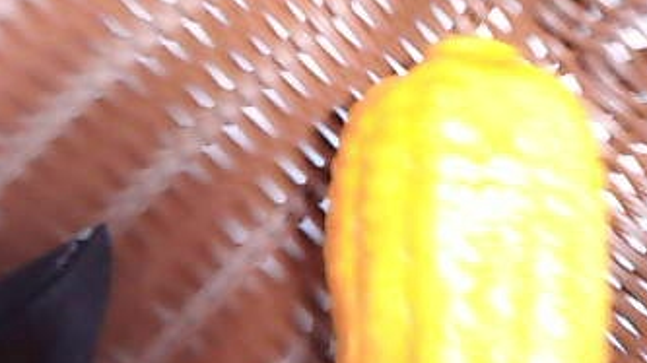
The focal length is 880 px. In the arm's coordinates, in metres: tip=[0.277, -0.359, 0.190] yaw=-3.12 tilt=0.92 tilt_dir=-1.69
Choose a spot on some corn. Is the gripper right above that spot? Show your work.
Corn: at (471, 290)
Going straight down, the gripper lands at: (412, 255)
Offset right in the picture ~ 0.007 m
Offset up in the picture ~ -0.008 m
Picture right, in the arm's axes = (cos(yaw), sin(yaw)) = (cos(-3.12), sin(-3.12)) = (-1.000, -0.022)
Picture up, in the arm's axes = (-sin(yaw), cos(yaw)) = (0.022, -1.000)
Move = offset right * picture right + offset up * picture up = 0.007 * (-1.000, -0.022) + (-0.008) * (0.022, -1.000) = (-0.007, 0.008) m
Target = tip + move = (0.277, -0.359) + (-0.007, 0.008) = (0.270, -0.351) m
Distance to move = sqrt((-0.007)**2 + 0.008**2) = 0.011 m
Lined up (within 0.02 m)? 0.011 < 0.02, so yes
